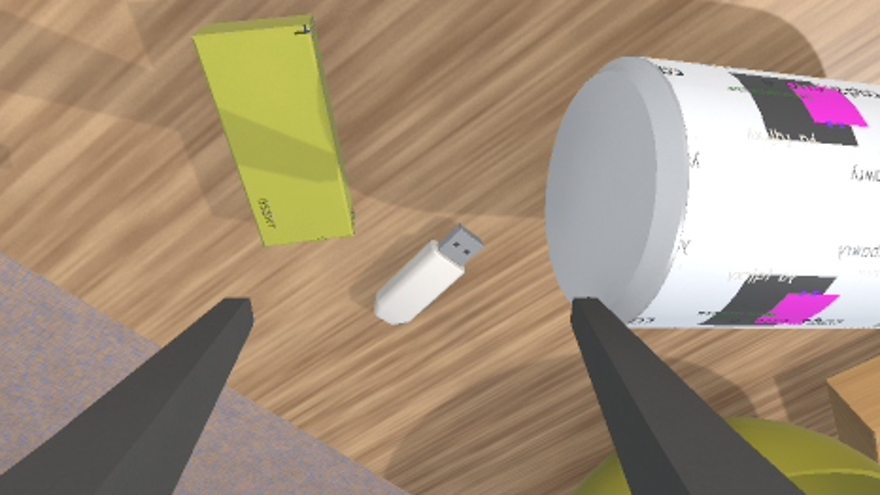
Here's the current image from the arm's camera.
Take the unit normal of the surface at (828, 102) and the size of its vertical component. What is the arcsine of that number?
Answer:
18 deg
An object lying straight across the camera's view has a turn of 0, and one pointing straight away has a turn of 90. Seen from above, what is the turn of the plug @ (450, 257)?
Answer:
47 deg
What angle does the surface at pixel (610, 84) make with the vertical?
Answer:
0 deg
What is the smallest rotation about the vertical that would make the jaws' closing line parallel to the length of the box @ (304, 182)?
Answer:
85 deg
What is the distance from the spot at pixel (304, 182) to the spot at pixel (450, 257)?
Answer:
6.0 centimetres
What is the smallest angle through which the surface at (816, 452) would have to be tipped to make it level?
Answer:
75 deg
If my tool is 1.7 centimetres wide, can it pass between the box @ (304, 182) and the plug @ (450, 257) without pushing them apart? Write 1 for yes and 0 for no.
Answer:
1
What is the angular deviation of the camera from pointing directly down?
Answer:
36 deg
